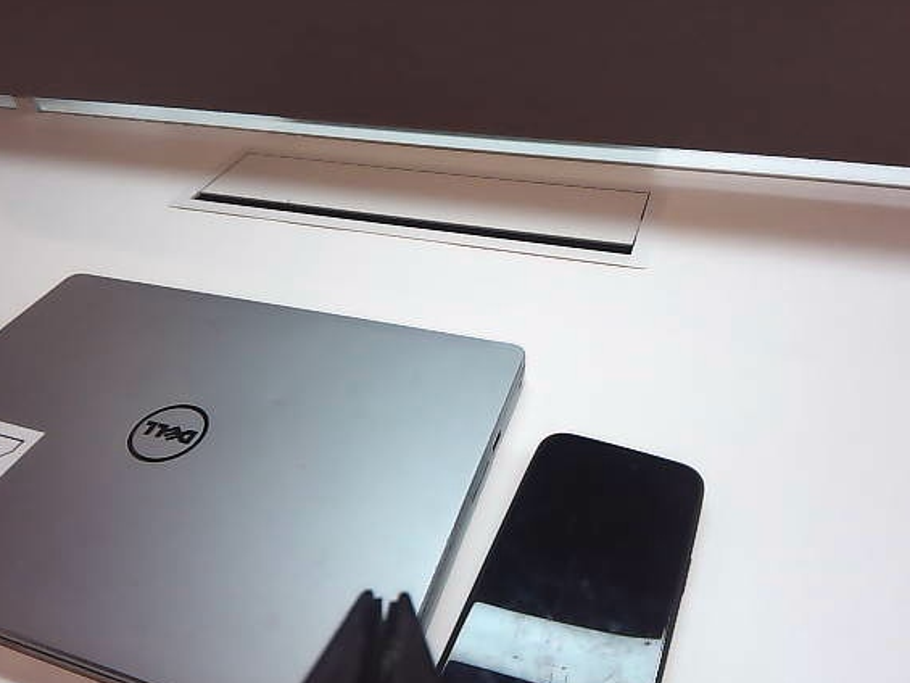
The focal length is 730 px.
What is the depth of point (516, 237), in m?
0.546
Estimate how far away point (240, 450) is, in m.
0.366
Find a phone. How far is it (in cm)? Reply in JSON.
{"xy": [580, 575], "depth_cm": 30.8}
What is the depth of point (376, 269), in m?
0.525
